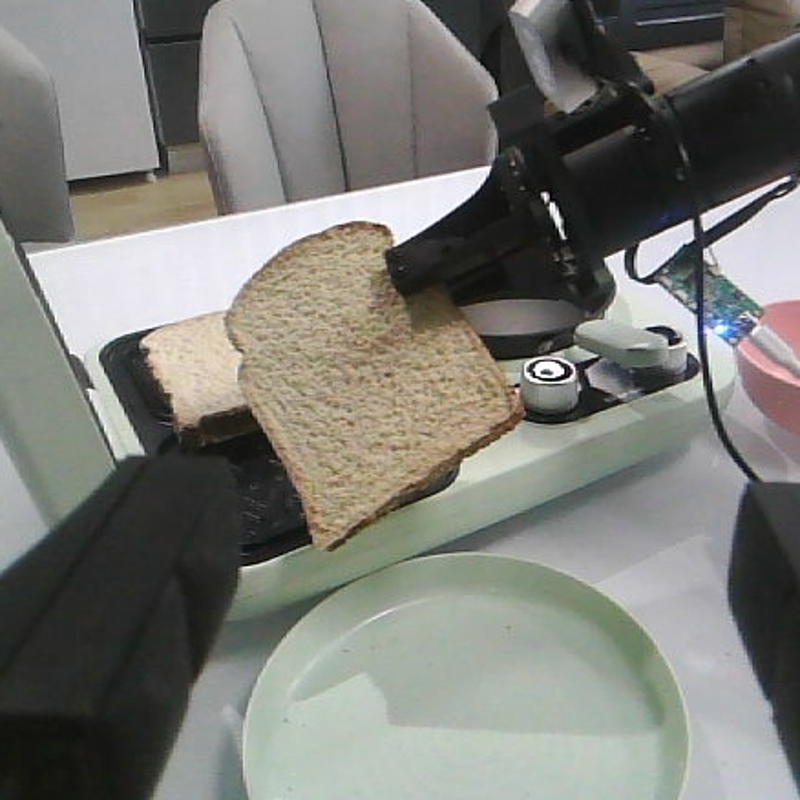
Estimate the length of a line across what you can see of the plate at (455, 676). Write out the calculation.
Real size ≈ 17.8 cm
Edge pixels: (260, 676), (673, 676)
Apparent size = 673 - 260 = 413 px
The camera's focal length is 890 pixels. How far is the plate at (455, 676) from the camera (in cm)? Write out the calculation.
Depth = focal length * real size / apparent size = 890 * 17.8 / 413 = 38.4 cm
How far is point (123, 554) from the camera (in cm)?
8.6
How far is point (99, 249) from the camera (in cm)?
84.6
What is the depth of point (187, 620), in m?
0.089
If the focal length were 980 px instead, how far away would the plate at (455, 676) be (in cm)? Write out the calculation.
Depth = focal length * real size / apparent size = 980 * 17.8 / 413 = 42.2 cm
